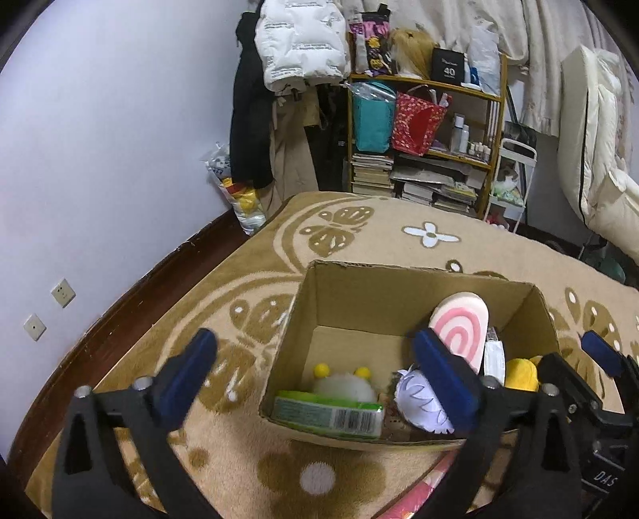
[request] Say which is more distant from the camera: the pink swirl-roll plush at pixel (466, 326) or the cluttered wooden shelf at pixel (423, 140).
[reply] the cluttered wooden shelf
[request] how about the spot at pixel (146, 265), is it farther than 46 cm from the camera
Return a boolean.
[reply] true
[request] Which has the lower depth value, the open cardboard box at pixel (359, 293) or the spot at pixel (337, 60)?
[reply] the open cardboard box at pixel (359, 293)
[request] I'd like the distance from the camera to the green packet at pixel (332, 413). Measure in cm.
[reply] roughly 14.0 cm
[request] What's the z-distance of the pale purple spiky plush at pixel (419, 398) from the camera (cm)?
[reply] roughly 17.8 cm
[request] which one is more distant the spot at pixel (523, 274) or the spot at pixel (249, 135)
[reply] the spot at pixel (249, 135)
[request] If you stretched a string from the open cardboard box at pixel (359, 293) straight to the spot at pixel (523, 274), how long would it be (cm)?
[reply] roughly 36.5 cm
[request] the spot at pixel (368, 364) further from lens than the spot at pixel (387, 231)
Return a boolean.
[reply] false
